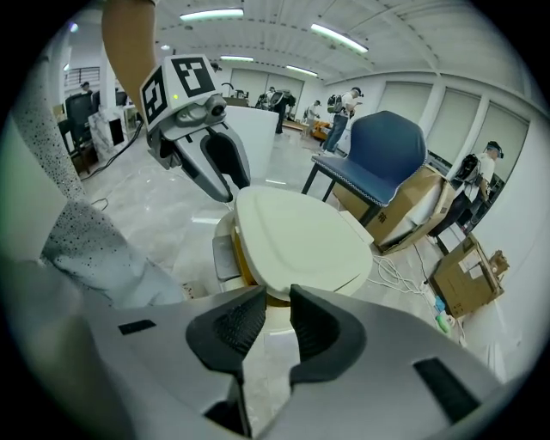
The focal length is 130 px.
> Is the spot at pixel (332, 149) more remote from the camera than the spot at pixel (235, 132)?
Yep
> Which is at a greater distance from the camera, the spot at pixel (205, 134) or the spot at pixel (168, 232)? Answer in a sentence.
The spot at pixel (168, 232) lies farther out.
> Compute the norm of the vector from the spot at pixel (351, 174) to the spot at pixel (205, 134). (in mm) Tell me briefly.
Close to 540 millimetres.
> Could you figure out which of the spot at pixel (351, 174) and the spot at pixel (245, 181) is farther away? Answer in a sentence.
My answer is the spot at pixel (351, 174).
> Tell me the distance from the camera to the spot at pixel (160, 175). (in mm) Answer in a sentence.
It's about 930 millimetres away.
